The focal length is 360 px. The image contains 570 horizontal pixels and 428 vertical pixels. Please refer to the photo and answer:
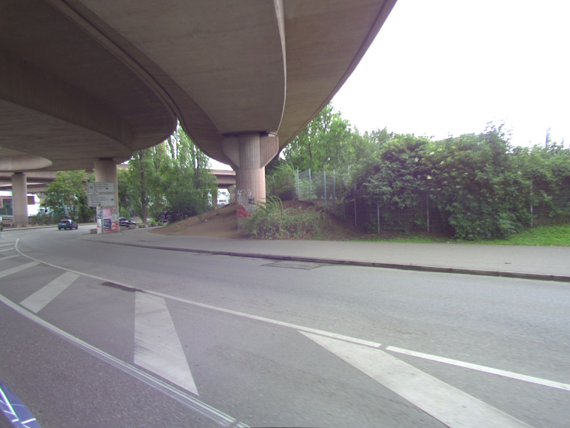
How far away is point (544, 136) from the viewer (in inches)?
643

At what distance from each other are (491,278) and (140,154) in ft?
188

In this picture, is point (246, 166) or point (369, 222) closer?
point (369, 222)

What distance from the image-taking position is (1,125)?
1720cm

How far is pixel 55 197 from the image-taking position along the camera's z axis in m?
66.1

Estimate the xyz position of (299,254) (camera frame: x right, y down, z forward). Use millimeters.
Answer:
(512, 1377, 12332)

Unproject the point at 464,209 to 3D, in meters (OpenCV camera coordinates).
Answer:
(7.01, -0.16, 13.96)

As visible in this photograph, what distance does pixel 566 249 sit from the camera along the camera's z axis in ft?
34.7

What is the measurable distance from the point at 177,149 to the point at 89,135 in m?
52.1

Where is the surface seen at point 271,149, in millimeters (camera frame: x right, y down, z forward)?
(-857, -4107, 23322)

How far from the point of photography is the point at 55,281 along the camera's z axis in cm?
864

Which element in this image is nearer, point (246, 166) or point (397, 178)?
point (397, 178)

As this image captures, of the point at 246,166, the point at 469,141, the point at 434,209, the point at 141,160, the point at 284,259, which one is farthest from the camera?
the point at 141,160

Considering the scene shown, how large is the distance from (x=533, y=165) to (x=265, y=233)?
12489 millimetres

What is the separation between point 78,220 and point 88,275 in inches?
3017

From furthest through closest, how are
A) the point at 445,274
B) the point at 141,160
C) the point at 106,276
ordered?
the point at 141,160 → the point at 106,276 → the point at 445,274

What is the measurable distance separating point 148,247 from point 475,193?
1539 centimetres

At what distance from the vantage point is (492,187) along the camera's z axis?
43.5 feet

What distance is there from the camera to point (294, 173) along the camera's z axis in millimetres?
27818

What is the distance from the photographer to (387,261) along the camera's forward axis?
10.2m

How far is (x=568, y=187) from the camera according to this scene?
524 inches

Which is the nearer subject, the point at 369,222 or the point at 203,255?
the point at 203,255

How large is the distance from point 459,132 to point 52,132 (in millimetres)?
21037
